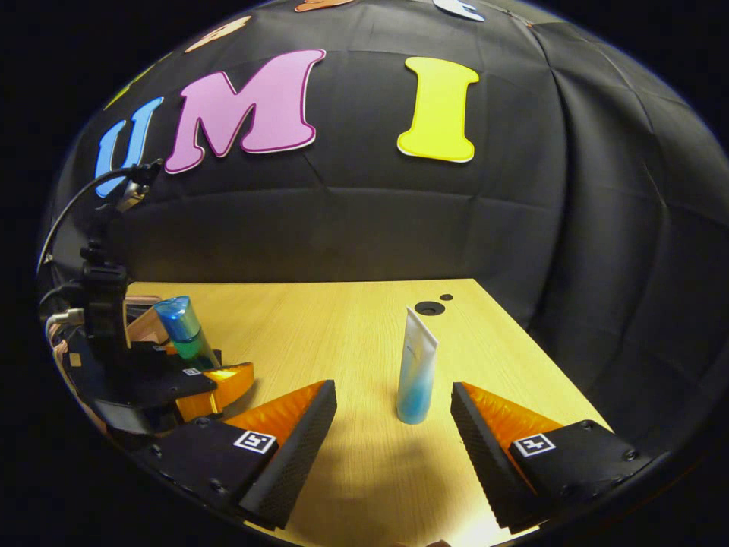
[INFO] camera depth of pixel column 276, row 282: 57.5 centimeters
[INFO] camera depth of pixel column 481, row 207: 47.5 centimeters
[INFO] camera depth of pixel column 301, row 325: 40.0 centimeters
